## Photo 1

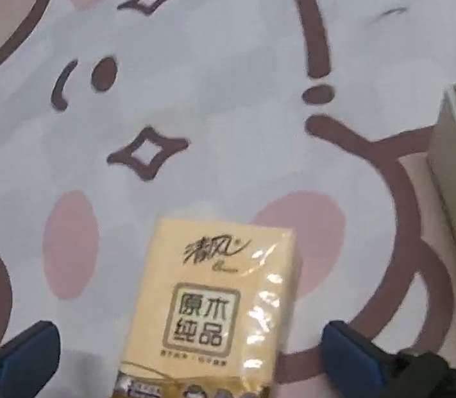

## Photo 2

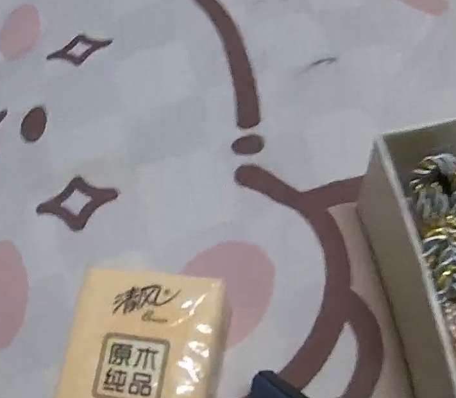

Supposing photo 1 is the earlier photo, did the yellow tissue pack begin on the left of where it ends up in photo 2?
no
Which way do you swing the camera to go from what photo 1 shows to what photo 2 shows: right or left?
right
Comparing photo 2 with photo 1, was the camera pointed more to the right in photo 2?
yes
